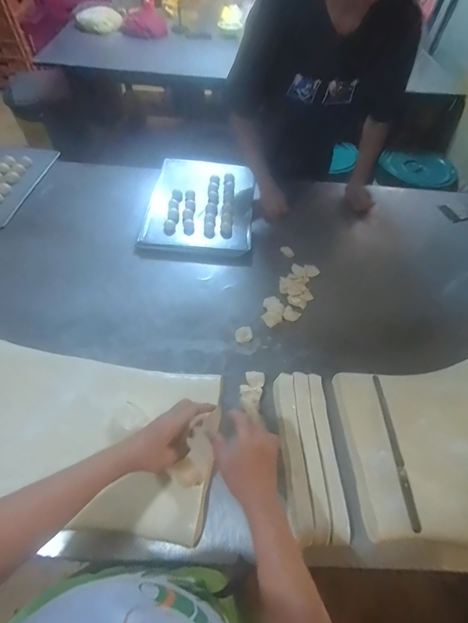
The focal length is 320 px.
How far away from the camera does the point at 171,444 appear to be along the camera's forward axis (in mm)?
497

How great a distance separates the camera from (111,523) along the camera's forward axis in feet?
1.87

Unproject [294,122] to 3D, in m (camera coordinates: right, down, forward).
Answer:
(0.195, -0.614, 1.036)

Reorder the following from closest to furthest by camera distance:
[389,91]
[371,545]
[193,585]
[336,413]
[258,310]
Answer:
[193,585], [371,545], [336,413], [258,310], [389,91]

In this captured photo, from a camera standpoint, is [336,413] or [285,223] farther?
[285,223]

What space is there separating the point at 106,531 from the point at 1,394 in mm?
362

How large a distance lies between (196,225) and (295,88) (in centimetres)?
50.0

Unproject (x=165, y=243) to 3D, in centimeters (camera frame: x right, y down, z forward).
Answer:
(-20.6, -20.6, 96.6)

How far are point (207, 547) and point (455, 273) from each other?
1063 millimetres

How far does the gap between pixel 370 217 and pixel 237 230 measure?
1.713 ft

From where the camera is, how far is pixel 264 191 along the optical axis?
116.6cm

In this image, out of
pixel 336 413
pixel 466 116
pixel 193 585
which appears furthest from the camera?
pixel 466 116

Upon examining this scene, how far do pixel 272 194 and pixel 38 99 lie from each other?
1.88 m

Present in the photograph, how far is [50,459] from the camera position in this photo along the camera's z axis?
618mm

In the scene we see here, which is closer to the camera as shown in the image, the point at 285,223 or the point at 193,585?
the point at 193,585

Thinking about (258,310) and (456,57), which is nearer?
(258,310)

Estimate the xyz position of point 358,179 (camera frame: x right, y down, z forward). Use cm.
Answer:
(45.8, -48.4, 117.1)

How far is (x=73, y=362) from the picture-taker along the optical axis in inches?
27.95

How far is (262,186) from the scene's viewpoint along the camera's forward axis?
3.821 ft

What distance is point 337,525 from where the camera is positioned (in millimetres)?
575

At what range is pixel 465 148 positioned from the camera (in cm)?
186.0

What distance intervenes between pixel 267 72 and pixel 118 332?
85.5cm

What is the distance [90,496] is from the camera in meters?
0.43
